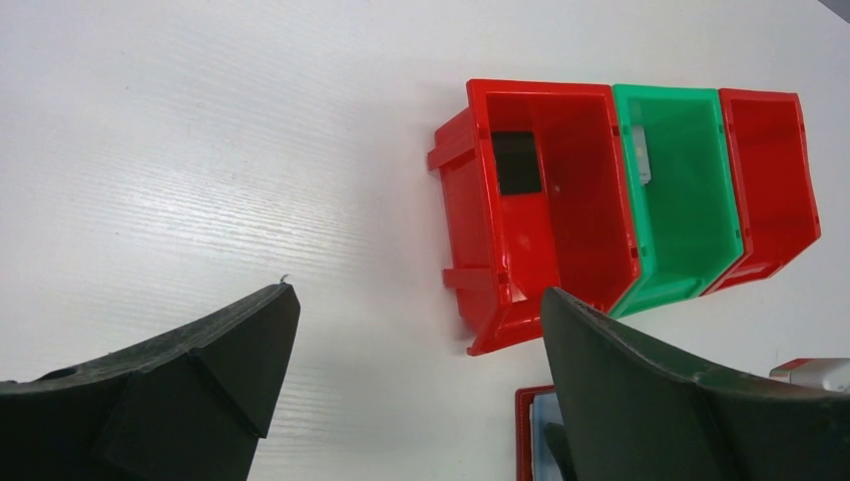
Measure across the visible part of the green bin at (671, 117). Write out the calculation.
Physical span ≈ 17.9 cm
Edges: (676, 300), (678, 88)
Apparent span = √((678 − 676)² + (300 − 88)²) = 212 px
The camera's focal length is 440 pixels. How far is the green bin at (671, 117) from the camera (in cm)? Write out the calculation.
Depth = focal length × physical span ÷ apparent span = 440 × 17.9 ÷ 212 = 37.2 cm
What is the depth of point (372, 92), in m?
0.32
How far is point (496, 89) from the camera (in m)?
0.27
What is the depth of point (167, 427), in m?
0.08
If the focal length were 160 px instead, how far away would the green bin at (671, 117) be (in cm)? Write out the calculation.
Depth = focal length × physical span ÷ apparent span = 160 × 17.9 ÷ 212 = 13.5 cm
